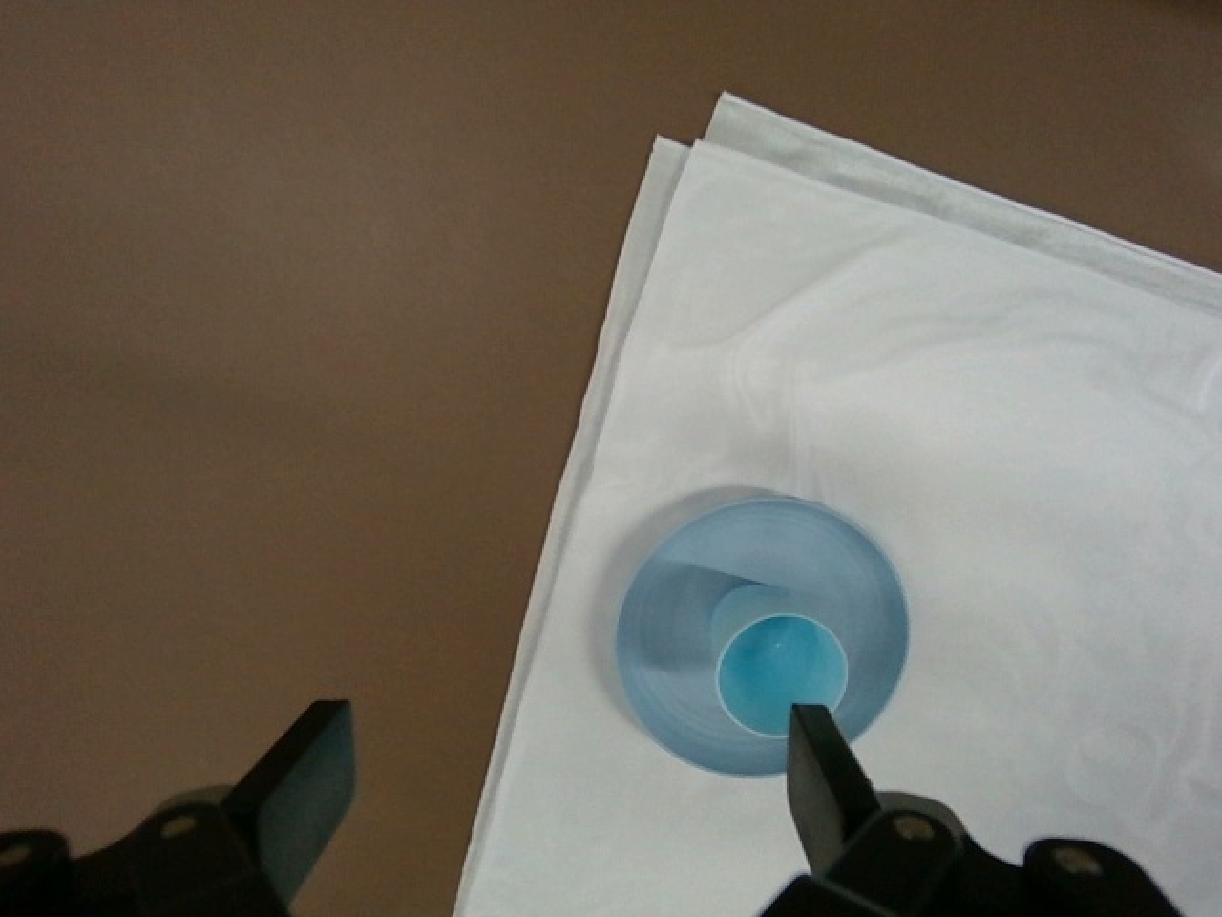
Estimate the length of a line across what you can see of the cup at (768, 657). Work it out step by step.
Physical size ≈ 7.8 cm
Edge pixels: (716, 685), (826, 627)
Size in the image = √((826 - 716)² + (685 - 627)²) = 124 px
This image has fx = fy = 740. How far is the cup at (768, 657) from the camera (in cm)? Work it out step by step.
Distance from the camera = focal length × physical size / size in the image = 740 × 7.8 / 124 = 46.5 cm
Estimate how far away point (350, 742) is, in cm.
15.4
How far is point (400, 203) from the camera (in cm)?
45.2
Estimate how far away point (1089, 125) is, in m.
0.457
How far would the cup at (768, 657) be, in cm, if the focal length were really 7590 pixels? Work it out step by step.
Distance from the camera = focal length × physical size / size in the image = 7590 × 7.8 / 124 = 477.4 cm
